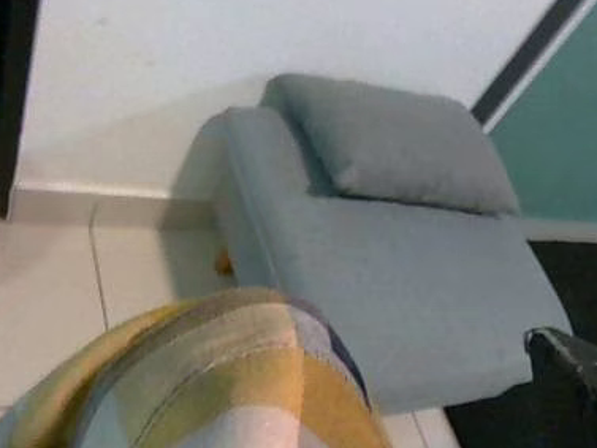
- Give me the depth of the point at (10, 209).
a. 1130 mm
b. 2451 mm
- a
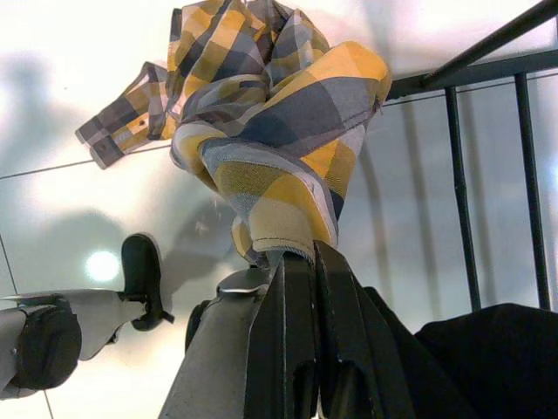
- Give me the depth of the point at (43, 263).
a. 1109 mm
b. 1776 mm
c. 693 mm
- c
